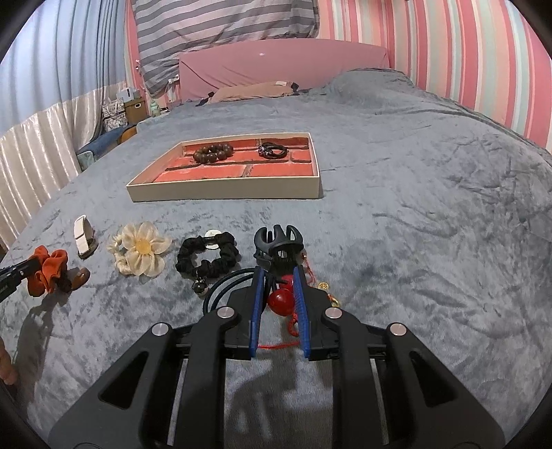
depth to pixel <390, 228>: 23.5cm
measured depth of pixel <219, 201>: 30.5cm
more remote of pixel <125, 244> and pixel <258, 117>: Pixel <258, 117>
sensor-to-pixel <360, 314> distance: 16.3cm
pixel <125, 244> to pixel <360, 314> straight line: 24.9cm
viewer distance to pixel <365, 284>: 18.6cm
